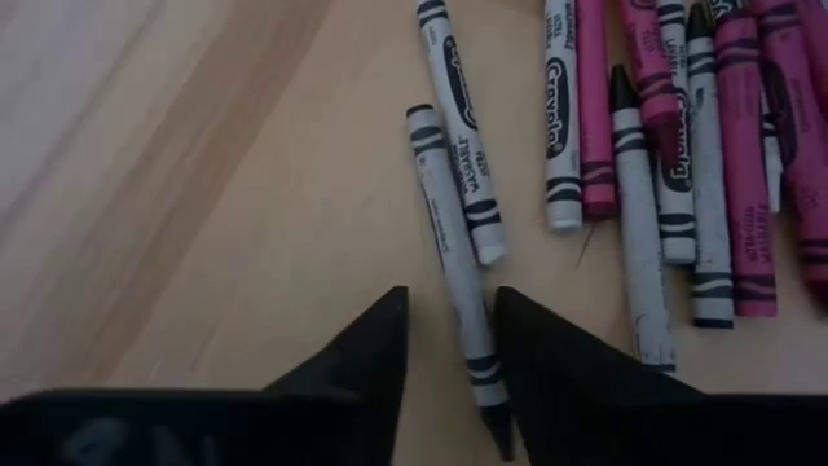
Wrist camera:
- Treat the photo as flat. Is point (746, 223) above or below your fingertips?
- In the photo, point (746, 223) is above the fingertips.
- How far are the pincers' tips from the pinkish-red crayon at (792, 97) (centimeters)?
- The fingertips are 9.2 cm from the pinkish-red crayon at (792, 97).
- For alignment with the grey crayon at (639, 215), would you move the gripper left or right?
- My answer: right.
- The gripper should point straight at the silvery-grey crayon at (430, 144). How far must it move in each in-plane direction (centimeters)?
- 0.7 cm to the left and 4.2 cm up.
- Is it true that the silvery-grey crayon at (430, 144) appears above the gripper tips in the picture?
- Yes.
